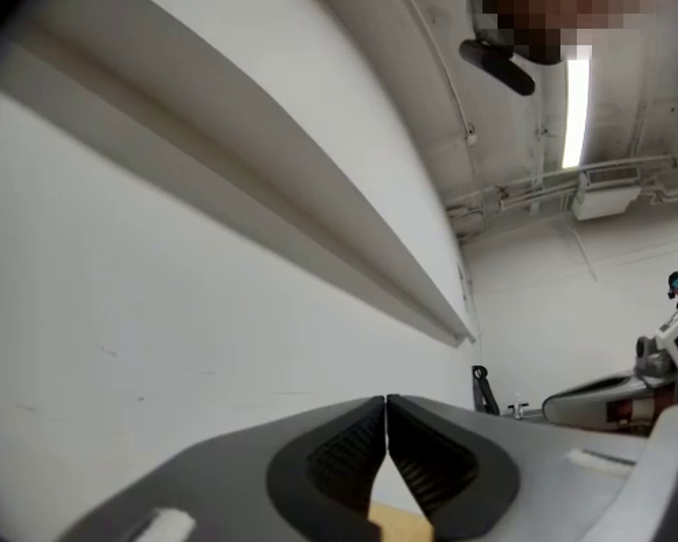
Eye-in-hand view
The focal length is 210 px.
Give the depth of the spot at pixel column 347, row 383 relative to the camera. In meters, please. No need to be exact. roughly 0.51 m
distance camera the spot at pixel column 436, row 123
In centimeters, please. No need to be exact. roughly 157 cm
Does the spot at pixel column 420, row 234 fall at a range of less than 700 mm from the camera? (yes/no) no
